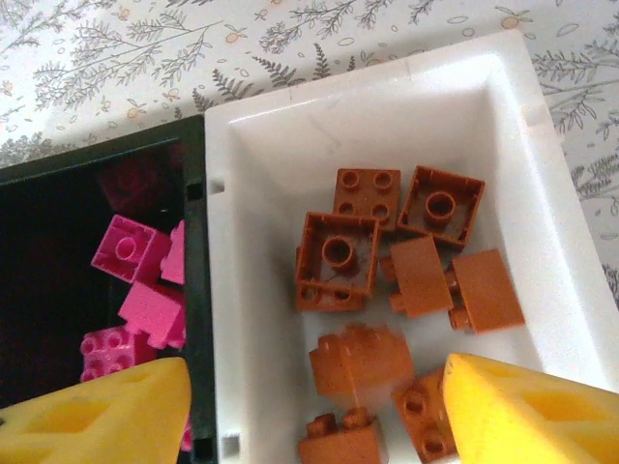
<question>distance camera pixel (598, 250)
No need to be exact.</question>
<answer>around 0.17 metres</answer>
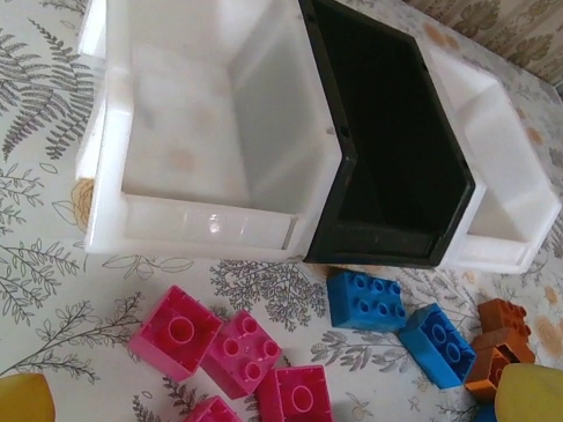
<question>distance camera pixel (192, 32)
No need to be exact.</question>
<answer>around 0.31 metres</answer>
